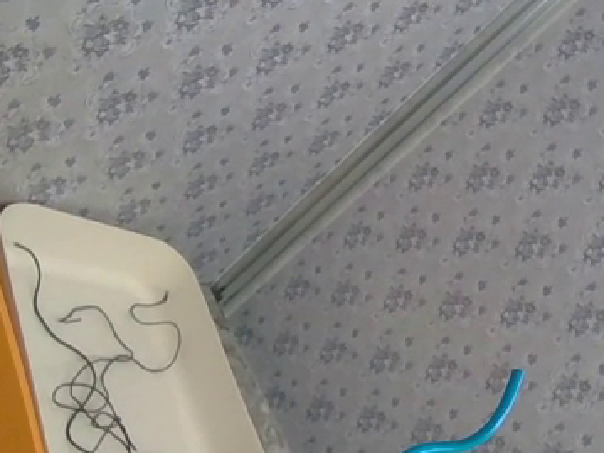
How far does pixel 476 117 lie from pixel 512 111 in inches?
1.94

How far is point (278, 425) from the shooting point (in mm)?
994

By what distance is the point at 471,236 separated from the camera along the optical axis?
2.825ft

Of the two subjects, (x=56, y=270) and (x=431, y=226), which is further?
(x=431, y=226)

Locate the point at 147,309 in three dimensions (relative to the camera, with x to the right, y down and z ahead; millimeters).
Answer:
(-199, 108, 876)

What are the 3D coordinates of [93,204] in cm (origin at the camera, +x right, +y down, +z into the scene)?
(-23.9, -2.4, 80.0)

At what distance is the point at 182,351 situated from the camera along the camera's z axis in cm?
84.0

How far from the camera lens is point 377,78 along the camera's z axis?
0.850 m

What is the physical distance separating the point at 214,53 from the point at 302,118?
0.567 ft

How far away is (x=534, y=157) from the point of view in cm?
82.8

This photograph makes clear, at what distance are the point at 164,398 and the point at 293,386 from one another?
25.3 cm

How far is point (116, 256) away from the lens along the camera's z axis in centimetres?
85.2

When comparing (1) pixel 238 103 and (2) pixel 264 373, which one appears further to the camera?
(2) pixel 264 373

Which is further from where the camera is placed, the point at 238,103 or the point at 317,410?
the point at 317,410

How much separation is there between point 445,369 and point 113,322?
42.4cm

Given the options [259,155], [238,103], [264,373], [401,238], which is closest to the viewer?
[238,103]

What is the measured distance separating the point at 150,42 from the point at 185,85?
0.232 feet

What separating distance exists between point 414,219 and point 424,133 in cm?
12.1

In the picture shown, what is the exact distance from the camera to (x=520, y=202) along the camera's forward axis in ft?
2.722

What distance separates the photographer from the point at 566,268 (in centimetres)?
78.1

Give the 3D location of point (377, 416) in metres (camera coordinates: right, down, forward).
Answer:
(0.105, 0.266, 0.900)

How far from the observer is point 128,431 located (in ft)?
2.360

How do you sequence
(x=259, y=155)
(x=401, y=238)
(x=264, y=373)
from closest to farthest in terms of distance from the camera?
(x=259, y=155) → (x=401, y=238) → (x=264, y=373)
